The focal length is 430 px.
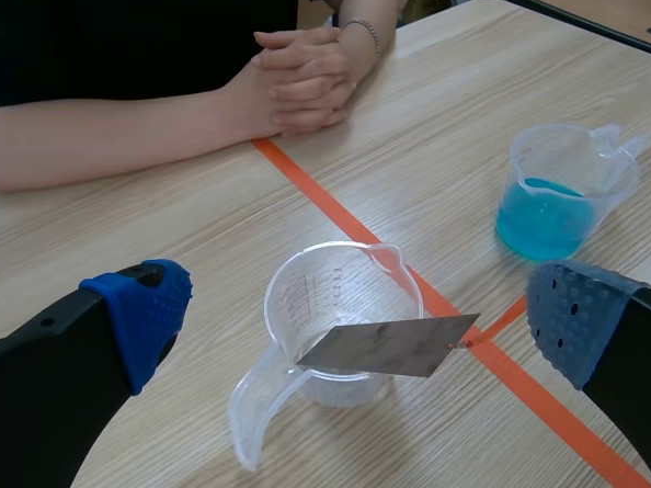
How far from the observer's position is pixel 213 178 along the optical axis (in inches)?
18.26

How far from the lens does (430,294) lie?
0.359 m

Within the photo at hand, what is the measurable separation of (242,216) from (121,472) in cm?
23.8

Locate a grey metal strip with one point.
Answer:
(393, 345)

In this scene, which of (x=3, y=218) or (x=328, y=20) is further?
(x=328, y=20)

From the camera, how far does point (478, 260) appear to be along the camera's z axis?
0.381 meters

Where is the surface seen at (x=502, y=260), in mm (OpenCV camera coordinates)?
(157, 15, 381)

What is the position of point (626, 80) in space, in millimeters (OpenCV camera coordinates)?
(389, -211, 561)

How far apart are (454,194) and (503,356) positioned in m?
0.178

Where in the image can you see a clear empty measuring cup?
(342, 318)

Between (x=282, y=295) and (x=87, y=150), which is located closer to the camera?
(x=282, y=295)

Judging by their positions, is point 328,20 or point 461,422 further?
point 328,20

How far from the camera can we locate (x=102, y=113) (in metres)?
0.443

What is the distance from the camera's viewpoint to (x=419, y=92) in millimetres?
557

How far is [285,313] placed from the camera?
11.30 inches

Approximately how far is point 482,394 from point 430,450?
57 millimetres

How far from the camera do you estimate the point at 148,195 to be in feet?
1.476

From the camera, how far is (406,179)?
0.453m

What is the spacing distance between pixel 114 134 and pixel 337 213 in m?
0.241
